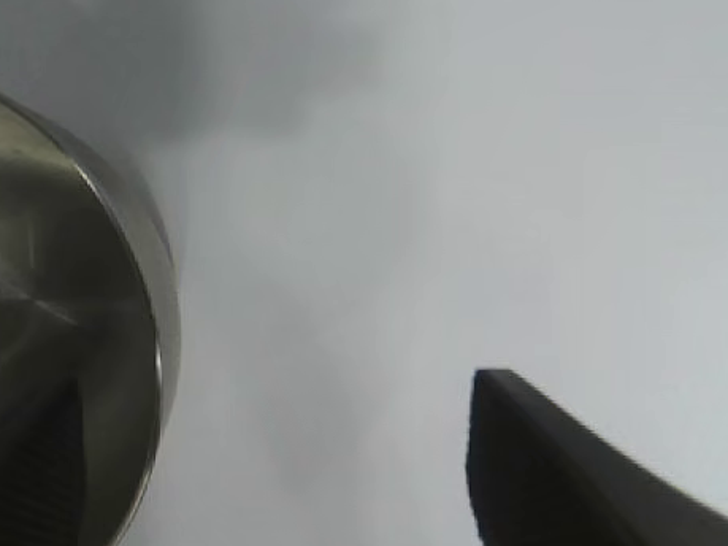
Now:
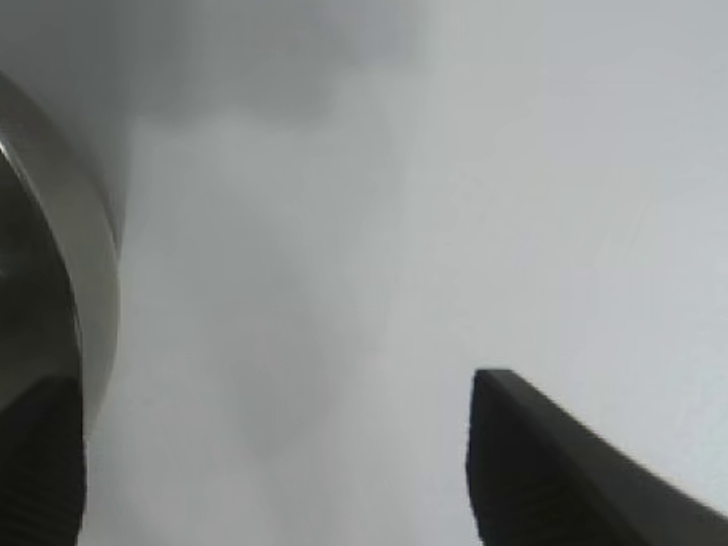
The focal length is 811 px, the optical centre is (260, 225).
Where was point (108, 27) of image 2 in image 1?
[177, 109]
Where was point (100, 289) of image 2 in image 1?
[172, 326]
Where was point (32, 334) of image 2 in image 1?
[99, 375]
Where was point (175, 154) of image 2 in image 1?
[231, 217]
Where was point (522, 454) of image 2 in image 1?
on the gripper
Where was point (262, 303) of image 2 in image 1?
[305, 348]
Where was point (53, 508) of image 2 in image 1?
on the gripper
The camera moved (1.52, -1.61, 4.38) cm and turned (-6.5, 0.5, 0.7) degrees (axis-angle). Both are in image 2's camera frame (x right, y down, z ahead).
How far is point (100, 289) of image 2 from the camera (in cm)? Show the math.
In image 1: (172, 326)
Lens distortion: small
With the camera's turn undone = (172, 326) rotated by (6.5, -0.5, -0.7) degrees = (166, 235)
Shift in x = 166 - 100 = 66 px
Pixels from centre = 166 - 260 = -94 px
Depth = (focal length * move right - pixels from centre * move ahead) / shift = (811 * 1.52 - (-94) * 4.38) / 66 = (1232.72 - (-411.72)) / 66 = 1644.44 / 66 = 24.9 cm
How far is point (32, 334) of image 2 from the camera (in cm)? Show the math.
In image 1: (99, 375)
Lens distortion: small
With the camera's turn undone = (99, 375) rotated by (6.5, -0.5, -0.7) degrees = (95, 284)
Shift in x = 95 - 32 = 63 px
Pixels from centre = 95 - 260 = -165 px
Depth = (focal length * move right - pixels from centre * move ahead) / shift = (811 * 1.52 - (-165) * 4.38) / 63 = (1232.72 - (-722.7)) / 63 = 1955.42 / 63 = 31.0 cm
